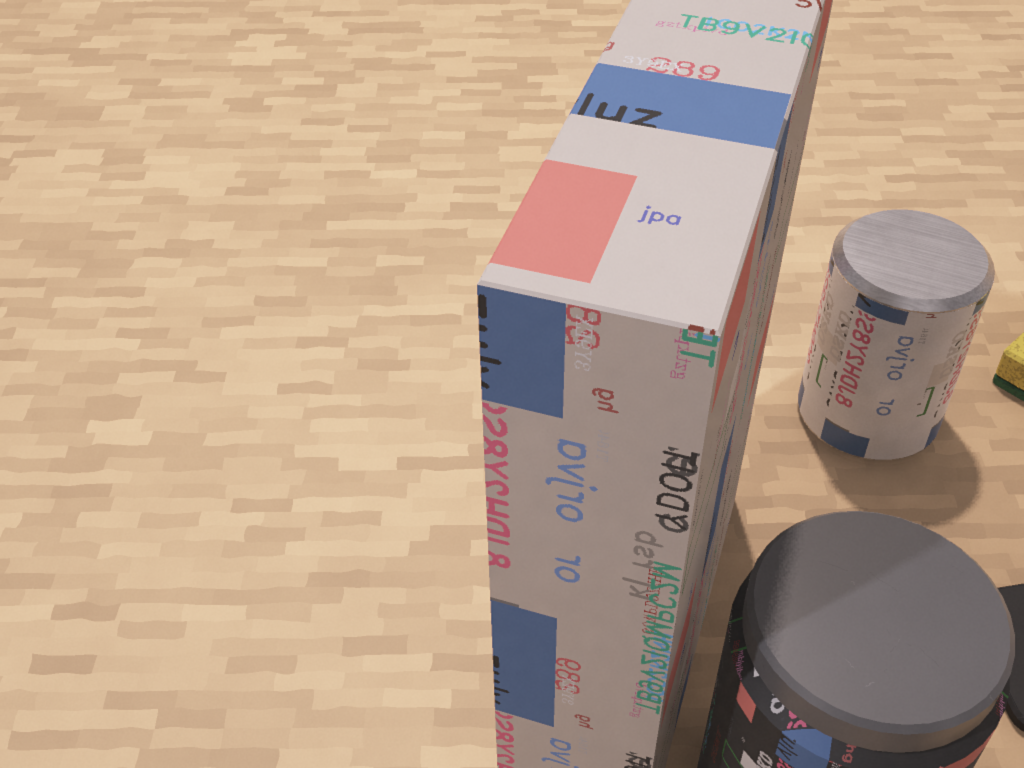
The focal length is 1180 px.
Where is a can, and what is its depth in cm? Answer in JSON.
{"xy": [892, 332], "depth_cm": 54.1}
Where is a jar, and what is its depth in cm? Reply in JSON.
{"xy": [860, 652], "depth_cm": 35.7}
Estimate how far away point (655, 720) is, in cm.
36.1
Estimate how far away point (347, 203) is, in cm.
76.5
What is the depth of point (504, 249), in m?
0.264
